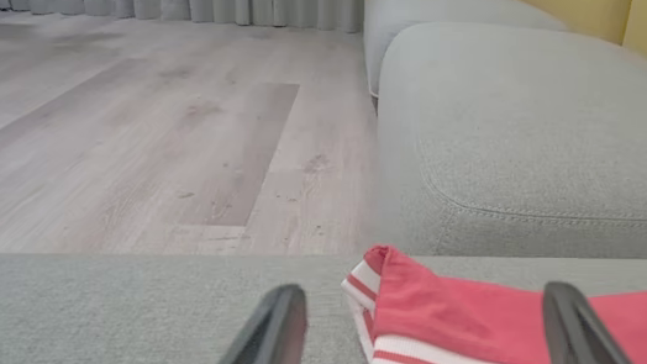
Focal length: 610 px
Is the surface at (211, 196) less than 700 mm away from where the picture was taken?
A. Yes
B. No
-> B
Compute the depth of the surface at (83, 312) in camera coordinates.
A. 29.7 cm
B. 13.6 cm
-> A
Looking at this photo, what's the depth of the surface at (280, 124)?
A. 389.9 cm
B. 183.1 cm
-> B
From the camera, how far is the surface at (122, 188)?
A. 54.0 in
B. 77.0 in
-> A
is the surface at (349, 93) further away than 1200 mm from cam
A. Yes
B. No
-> A
